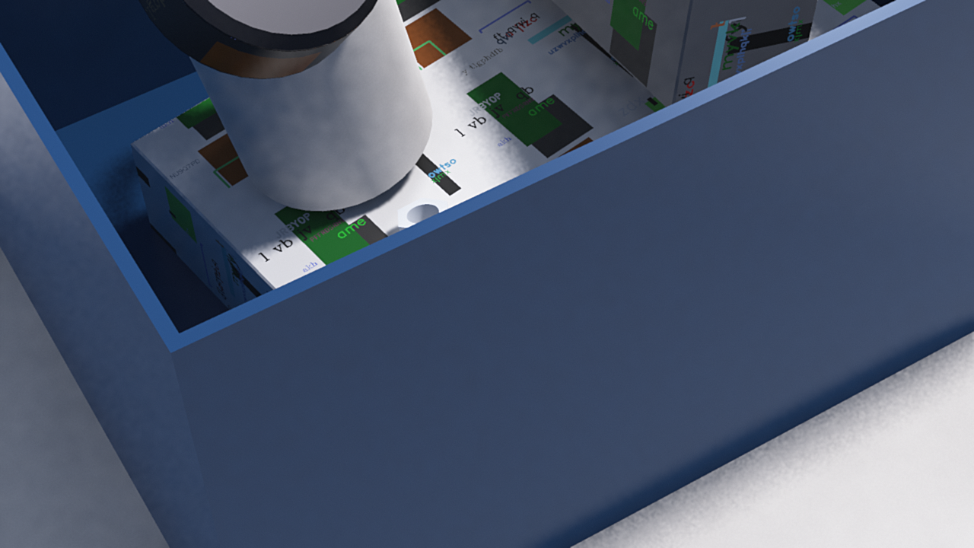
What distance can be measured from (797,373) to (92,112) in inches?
13.40

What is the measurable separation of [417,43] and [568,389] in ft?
0.729

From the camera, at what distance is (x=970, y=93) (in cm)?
65.8

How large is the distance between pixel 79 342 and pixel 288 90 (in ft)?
0.396

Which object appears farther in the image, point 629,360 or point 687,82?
point 687,82

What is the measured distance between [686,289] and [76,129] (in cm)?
33.9

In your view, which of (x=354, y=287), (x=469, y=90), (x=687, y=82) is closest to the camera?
(x=354, y=287)

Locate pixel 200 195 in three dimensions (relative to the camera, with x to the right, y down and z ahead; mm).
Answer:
(-113, -31, 774)

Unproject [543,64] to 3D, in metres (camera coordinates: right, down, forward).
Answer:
(0.023, -0.087, 0.813)

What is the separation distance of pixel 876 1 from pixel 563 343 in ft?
1.110

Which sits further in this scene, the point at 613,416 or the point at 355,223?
the point at 355,223

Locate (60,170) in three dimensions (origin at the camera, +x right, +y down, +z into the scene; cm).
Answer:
(-12.3, -3.0, 56.8)

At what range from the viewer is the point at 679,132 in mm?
582

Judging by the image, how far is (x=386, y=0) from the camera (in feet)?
2.338

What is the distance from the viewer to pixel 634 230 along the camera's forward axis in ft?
1.992

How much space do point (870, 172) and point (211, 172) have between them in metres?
0.267

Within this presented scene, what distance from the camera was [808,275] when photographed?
688 millimetres

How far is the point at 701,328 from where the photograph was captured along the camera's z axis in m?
0.673

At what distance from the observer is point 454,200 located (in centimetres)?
76.9

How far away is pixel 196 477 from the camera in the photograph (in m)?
0.588

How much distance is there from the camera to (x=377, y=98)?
726mm

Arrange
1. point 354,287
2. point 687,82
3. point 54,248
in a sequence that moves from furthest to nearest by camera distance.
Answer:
point 687,82
point 54,248
point 354,287

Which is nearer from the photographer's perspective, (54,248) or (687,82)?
(54,248)
